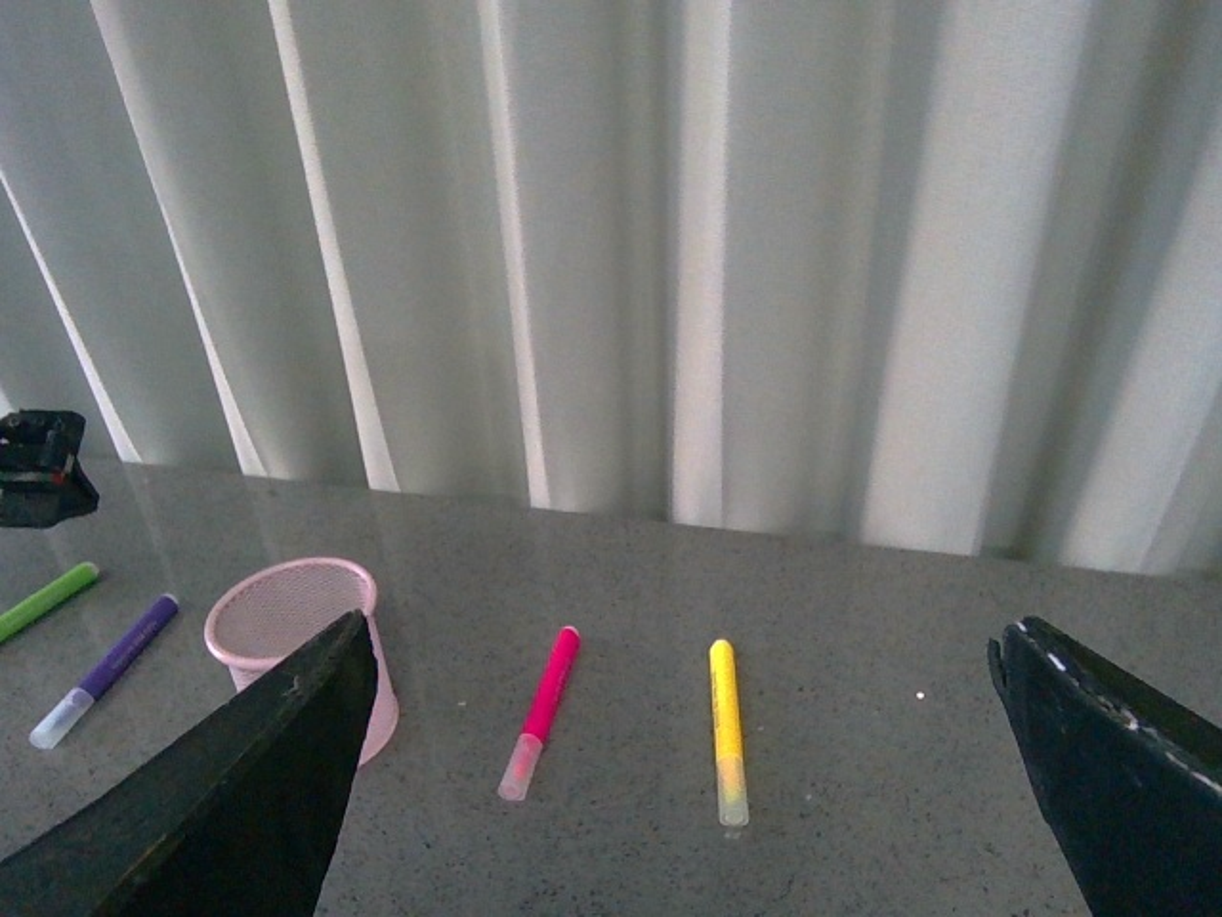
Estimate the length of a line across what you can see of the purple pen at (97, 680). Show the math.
Physical span: about 13.2 cm
Opposite edges: (37, 745), (175, 599)
Span in pixels = sqrt((175 - 37)^2 + (745 - 599)^2) = 201 px
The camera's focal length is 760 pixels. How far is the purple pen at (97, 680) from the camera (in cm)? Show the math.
Depth = focal length * physical span / span in pixels = 760 * 13.2 / 201 = 49.9 cm
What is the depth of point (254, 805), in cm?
7.3
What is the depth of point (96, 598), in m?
0.595
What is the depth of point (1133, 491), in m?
0.564
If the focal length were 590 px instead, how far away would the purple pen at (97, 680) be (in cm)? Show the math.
Depth = focal length * physical span / span in pixels = 590 * 13.2 / 201 = 38.7 cm
